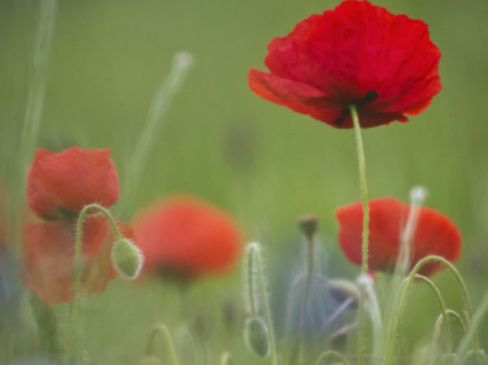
The camera sees the seed pod at (x=257, y=337) at a depth of 406 millimetres.
The distance from the camera to the unopened flower bud at (x=126, y=258) is 408 millimetres.
The spot at (x=418, y=214) has a depth from the camera of 441 millimetres.
The red poppy flower at (x=352, y=66) is at a depth of 421 millimetres.
The range from the camera to the spot at (x=330, y=97) is 428 millimetres.
The seed pod at (x=257, y=337) lies at a distance from the red poppy flower at (x=352, y=66) of about 120 millimetres.
Measured from the camera, the spot at (x=371, y=104) is 436 millimetres away.
The image puts the spot at (x=349, y=50) at a depth of 422 millimetres.
